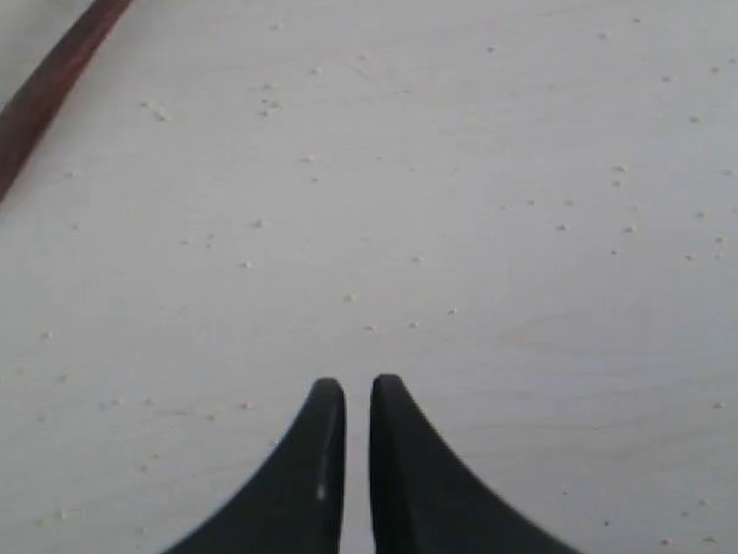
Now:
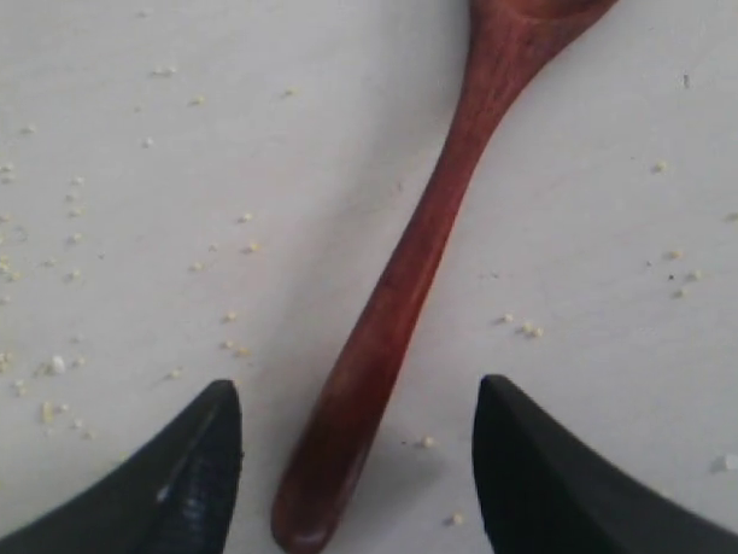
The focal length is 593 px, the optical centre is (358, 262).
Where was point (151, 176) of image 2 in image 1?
out of view
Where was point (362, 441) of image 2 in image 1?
[22, 159]
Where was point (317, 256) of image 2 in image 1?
[25, 35]
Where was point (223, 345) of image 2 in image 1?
out of view
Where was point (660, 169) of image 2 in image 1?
[274, 32]
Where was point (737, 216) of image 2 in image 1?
[314, 74]
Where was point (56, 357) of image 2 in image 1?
out of view
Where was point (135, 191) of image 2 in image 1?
out of view
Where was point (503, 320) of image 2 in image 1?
[146, 107]
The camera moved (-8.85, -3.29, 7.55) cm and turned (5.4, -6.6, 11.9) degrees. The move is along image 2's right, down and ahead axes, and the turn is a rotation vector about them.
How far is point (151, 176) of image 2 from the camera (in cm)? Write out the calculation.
In image 1: out of view, so can't triangulate
Depth by eye ≈ 14.8 cm
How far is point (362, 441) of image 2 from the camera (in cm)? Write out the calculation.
In image 1: (22, 159)
Lens distortion: small
Without the rotation = (22, 159) rotated by (-5.4, 6.6, -11.9) degrees = (101, 280)
Disparity in x = 101 − 362 = -261 px
Pixels from centre = 101 − 358 = -257 px
Depth = (focal length × move right − pixels from centre × move ahead) ÷ disparity = (593 × (-8.85) − (-257) × 7.55) ÷ (-261) = (-5248.05 − (-1940.35)) ÷ (-261) = -3307.7 ÷ (-261) = 12.7 cm
